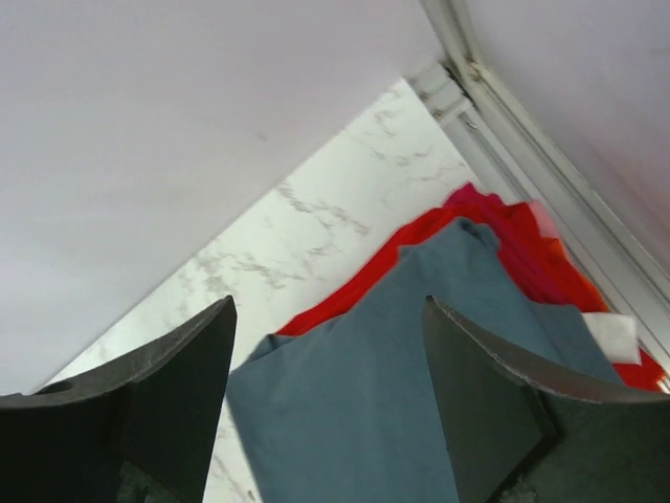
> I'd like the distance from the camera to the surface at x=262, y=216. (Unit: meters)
0.536 m.
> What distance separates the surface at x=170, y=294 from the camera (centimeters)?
60.4 cm.
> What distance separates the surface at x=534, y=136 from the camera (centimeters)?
40.9 cm.
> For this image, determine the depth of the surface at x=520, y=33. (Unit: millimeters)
278 mm.
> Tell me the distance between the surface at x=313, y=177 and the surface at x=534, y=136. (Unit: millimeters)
247 mm.
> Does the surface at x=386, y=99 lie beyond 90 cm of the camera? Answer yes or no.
No.
